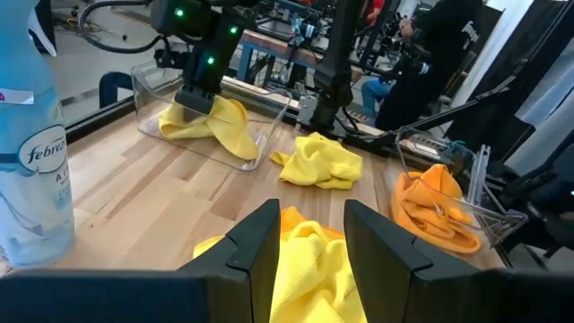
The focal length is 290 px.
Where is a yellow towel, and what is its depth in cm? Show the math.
Location: (321, 165)
Endpoints: (272, 153), (361, 166)
Apparent size = √((361 − 272)² + (166 − 153)²) = 90 px
Actual size ≈ 17.3 cm
Depth = focal length × actual size / apparent size = 290 × 17.3 / 90 = 55.7 cm
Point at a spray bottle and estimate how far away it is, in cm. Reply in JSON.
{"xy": [37, 215], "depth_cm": 24.2}
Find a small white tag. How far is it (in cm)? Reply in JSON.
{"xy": [14, 95], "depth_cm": 19.0}
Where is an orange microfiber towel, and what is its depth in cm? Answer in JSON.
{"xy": [429, 214], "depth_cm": 48.0}
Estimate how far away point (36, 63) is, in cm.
20.0
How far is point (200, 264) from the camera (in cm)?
6.2
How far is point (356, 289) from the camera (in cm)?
28.9
